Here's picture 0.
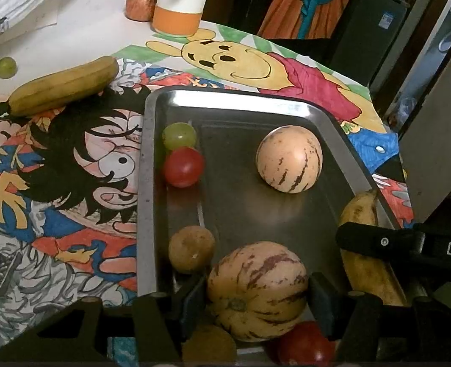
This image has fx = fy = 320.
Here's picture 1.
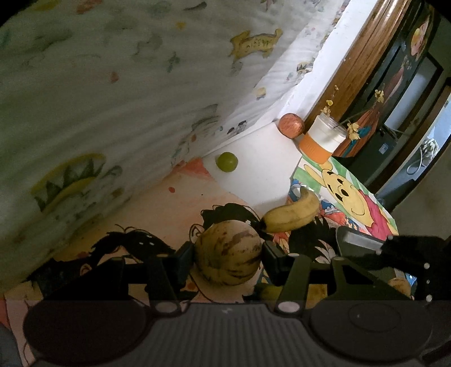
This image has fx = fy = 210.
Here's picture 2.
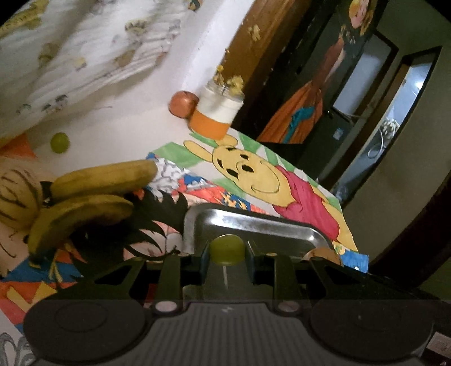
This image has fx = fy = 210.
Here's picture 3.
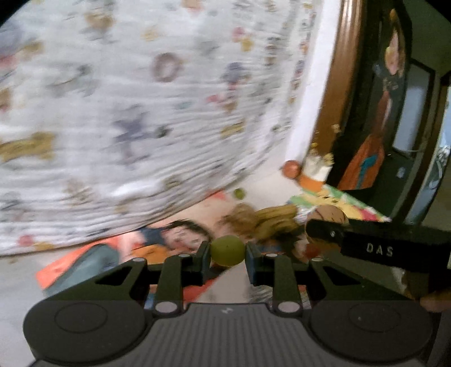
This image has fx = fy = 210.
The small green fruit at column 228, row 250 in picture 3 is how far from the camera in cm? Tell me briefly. Roughly 13.9 centimeters from the viewpoint.
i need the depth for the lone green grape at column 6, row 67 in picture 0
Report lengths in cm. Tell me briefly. 27.8 centimeters from the camera.
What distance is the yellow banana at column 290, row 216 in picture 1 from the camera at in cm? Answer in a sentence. The yellow banana at column 290, row 216 in picture 1 sits about 22.5 centimeters away.
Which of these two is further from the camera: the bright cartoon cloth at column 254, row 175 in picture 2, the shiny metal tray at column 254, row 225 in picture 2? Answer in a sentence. I'd go with the bright cartoon cloth.
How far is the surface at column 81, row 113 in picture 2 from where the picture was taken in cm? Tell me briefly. Maybe 23.8 centimeters.
